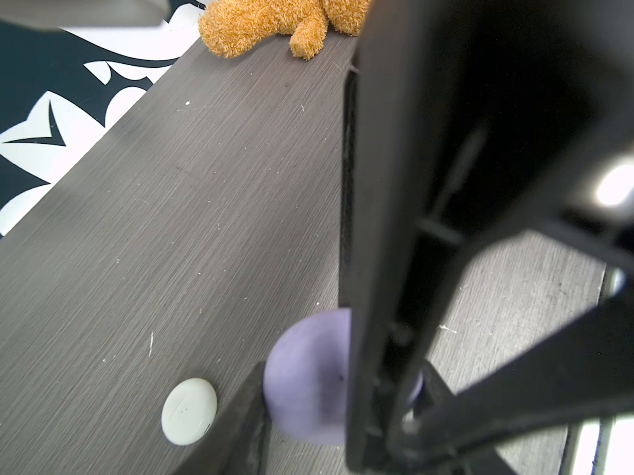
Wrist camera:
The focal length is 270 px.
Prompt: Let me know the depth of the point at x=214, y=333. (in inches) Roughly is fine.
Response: 12 in

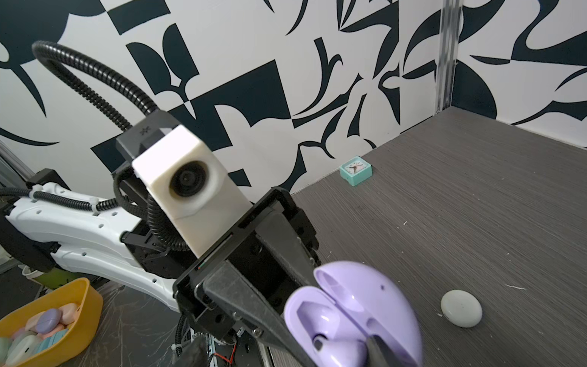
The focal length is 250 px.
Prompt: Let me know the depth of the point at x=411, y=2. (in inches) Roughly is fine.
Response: 26 in

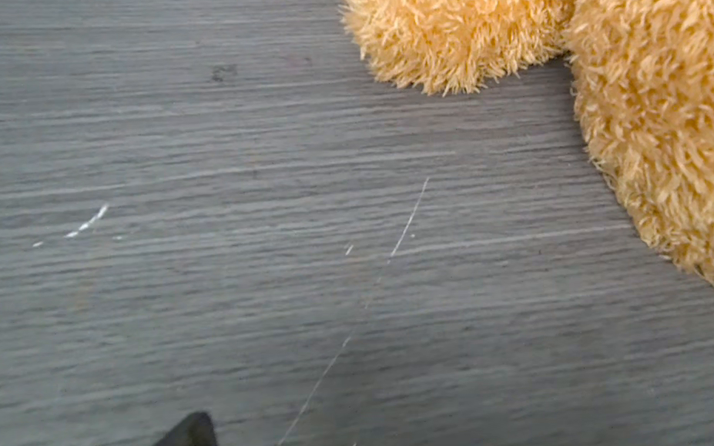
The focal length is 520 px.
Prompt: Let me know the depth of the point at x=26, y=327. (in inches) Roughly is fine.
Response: 6 in

